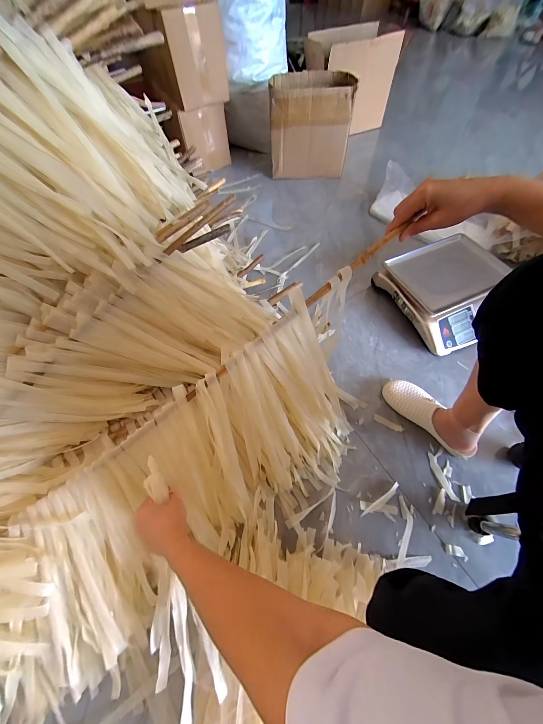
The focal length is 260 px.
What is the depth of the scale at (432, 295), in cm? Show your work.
Edges: (399, 255), (474, 344)
True size ≈ 36.6 cm
Apparent size = √((474 - 399)² + (344 - 255)²) = 116 px
Depth = focal length · true size / apparent size = 260 · 36.6 / 116 = 82.0 cm
